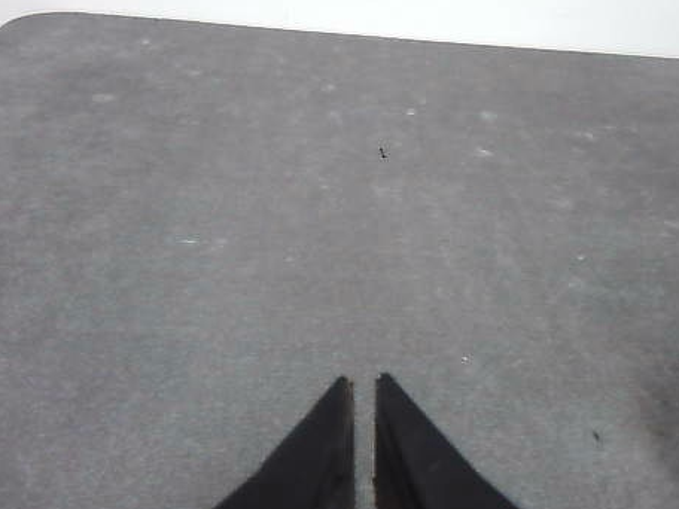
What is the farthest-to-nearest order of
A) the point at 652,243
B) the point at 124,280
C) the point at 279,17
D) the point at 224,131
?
1. the point at 279,17
2. the point at 224,131
3. the point at 652,243
4. the point at 124,280

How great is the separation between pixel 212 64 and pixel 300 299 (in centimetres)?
34.1

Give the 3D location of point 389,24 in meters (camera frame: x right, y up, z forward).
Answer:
(0.052, 0.240, 0.697)

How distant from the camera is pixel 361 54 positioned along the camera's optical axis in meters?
0.663

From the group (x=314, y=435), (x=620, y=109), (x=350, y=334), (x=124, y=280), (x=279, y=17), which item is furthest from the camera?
(x=279, y=17)

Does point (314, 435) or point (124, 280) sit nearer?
point (314, 435)

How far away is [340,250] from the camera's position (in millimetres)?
375

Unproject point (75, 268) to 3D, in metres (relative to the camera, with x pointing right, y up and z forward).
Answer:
(-0.132, -0.007, 0.346)

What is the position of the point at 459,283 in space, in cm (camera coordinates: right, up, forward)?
(6.4, -1.5, 35.7)

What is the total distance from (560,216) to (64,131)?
337 mm

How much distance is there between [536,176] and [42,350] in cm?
32.9

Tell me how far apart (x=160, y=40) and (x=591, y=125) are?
40.4 cm

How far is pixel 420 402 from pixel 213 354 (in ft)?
0.304

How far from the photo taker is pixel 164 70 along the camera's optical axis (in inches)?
22.99

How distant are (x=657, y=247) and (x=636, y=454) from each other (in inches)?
6.73

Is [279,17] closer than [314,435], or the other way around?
[314,435]

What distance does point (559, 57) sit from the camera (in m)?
0.700

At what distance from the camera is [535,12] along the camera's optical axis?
693mm

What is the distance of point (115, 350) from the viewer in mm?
300

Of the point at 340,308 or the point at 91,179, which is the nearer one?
the point at 340,308

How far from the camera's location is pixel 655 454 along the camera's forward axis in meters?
0.270

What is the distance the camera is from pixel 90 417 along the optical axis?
269 millimetres

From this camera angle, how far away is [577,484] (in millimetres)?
256
